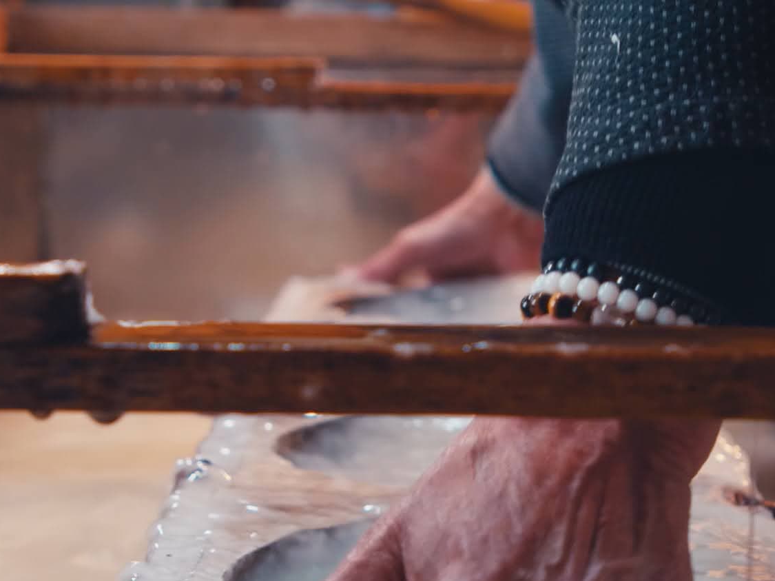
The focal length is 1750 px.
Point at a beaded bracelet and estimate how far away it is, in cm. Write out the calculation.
Location: (611, 298)
Edge pixels: (532, 290), (717, 314)
Size in the image = sqrt((717 - 532)^2 + (314 - 290)^2) = 187 px
True size ≈ 5.8 cm
Distance = focal length * true size / size in the image = 1750 * 5.8 / 187 = 54.3 cm
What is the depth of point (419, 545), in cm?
56.1
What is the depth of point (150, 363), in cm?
47.4
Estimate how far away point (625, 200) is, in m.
0.544
